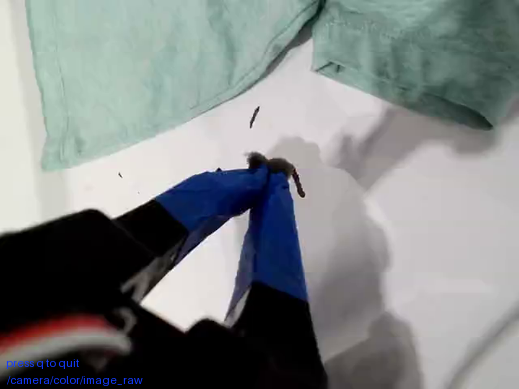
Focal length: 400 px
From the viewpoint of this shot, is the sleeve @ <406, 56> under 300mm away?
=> yep
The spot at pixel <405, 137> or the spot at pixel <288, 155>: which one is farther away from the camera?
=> the spot at pixel <288, 155>
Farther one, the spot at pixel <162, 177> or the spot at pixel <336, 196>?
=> the spot at pixel <162, 177>
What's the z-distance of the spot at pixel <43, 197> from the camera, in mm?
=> 265mm
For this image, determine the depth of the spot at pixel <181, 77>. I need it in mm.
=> 196mm
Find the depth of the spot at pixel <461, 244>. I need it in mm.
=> 148mm
